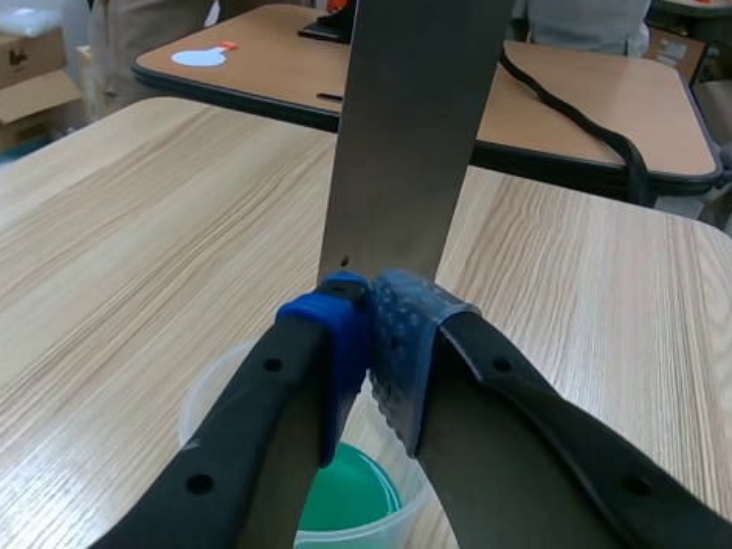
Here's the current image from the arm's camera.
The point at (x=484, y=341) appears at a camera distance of 9.9 centimetres.
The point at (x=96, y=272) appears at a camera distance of 40.2 centimetres.
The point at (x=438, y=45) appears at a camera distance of 18.2 centimetres.
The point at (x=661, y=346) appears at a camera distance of 40.2 centimetres.
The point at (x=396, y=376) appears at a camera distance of 11.9 centimetres.
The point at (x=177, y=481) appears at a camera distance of 6.7 centimetres.
